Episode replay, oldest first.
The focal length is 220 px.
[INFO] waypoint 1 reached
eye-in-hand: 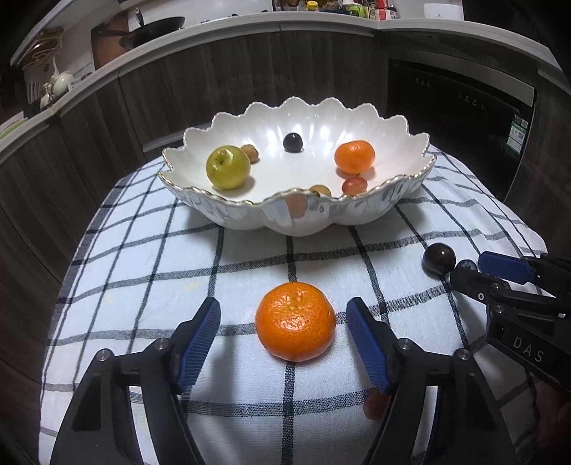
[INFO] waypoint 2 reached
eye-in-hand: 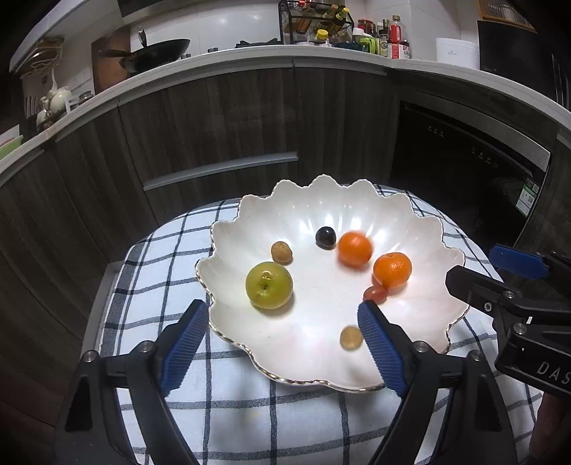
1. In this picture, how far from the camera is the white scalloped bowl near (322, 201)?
32 cm.
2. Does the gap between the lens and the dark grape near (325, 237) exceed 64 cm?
No.
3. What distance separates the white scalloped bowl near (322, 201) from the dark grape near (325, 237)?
6 cm.
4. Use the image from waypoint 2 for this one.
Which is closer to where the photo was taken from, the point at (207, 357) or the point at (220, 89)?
The point at (207, 357).
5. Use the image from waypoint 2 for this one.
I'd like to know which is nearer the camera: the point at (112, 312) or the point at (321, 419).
The point at (321, 419).
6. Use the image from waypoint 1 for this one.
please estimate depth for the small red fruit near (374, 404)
9 cm.
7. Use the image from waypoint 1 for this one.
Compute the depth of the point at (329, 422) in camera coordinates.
9 cm.
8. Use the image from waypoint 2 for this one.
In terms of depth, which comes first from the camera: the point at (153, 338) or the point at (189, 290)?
The point at (153, 338).
